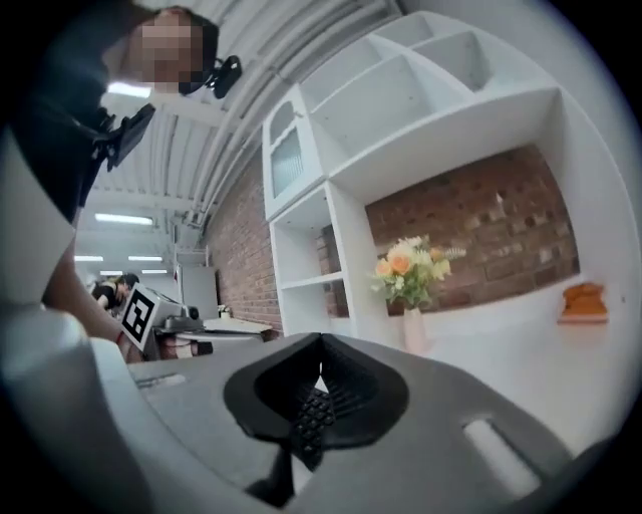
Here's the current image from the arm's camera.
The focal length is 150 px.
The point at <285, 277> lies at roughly 534 millimetres from the camera.
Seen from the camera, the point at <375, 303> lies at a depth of 414 millimetres.
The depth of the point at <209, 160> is 1342 millimetres.
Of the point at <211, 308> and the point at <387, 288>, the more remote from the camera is the point at <211, 308>.
